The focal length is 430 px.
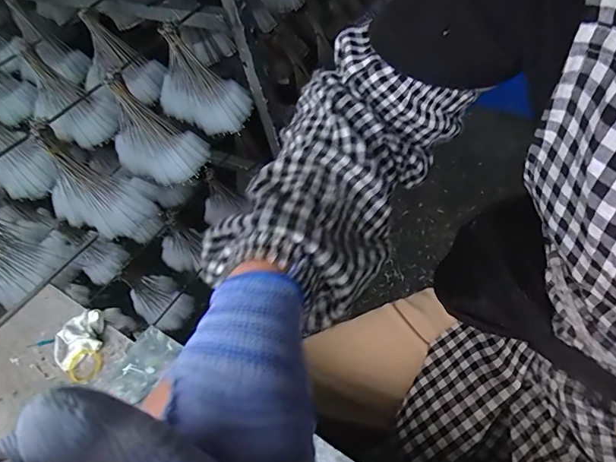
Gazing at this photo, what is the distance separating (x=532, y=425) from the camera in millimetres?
387

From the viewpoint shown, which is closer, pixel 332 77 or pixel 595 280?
pixel 595 280

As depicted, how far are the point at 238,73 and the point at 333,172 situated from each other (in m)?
0.79

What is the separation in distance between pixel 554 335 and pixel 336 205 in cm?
25.0

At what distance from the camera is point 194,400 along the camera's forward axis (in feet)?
0.57

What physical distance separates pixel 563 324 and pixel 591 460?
120 mm

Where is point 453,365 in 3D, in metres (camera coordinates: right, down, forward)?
(0.155, 0.143, 0.440)

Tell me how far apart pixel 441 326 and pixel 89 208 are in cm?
56.8

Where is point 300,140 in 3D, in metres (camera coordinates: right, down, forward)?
(-0.004, -0.064, 0.301)

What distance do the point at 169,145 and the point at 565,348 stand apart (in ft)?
2.17

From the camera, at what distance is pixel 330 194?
0.912ft

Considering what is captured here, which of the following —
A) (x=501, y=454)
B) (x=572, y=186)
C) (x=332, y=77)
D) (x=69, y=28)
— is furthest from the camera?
(x=69, y=28)

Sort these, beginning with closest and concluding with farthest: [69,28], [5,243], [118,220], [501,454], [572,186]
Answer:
[572,186]
[501,454]
[5,243]
[118,220]
[69,28]

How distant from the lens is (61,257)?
26.16 inches

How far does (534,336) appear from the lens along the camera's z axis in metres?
0.38

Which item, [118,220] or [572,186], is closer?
[572,186]

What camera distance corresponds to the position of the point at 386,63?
1.005 feet

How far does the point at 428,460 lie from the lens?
407mm

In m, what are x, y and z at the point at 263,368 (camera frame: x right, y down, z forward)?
(-0.018, 0.059, 0.182)

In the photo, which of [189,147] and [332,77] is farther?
[189,147]

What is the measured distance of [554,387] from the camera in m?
0.36

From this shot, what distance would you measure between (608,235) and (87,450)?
24.7 centimetres

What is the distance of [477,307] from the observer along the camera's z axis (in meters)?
0.43
